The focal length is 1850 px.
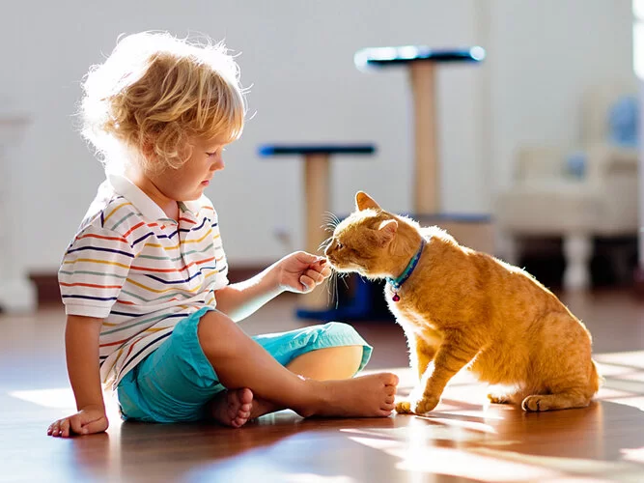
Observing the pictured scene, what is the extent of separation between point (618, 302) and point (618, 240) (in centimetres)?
231

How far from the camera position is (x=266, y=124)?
9.24 meters

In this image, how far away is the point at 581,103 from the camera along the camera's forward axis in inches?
397

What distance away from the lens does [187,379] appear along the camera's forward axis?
299 cm

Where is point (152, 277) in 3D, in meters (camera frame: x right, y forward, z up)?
(-0.29, 3.14, -0.06)

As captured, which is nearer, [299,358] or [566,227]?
[299,358]

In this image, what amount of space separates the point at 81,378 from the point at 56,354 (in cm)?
237

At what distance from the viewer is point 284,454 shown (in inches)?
106

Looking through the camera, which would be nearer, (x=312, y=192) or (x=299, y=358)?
(x=299, y=358)

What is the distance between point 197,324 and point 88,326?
0.58ft

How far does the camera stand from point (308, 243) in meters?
7.09

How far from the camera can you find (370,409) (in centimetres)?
318

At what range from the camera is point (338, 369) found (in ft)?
11.2

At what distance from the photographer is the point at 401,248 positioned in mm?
3223

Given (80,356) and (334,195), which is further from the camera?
(334,195)

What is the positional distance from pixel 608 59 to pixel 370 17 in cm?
145

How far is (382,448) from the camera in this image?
2.74 meters

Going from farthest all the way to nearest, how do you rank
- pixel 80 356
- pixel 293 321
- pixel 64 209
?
1. pixel 64 209
2. pixel 293 321
3. pixel 80 356

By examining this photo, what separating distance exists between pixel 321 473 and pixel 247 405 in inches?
21.7

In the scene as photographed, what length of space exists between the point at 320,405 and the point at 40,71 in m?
5.72

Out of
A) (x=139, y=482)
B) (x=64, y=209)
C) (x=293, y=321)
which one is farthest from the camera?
(x=64, y=209)

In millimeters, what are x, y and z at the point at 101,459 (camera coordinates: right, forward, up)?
(-321, 2691, -318)

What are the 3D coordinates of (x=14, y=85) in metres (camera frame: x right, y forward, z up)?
(-1.43, 8.58, 0.73)
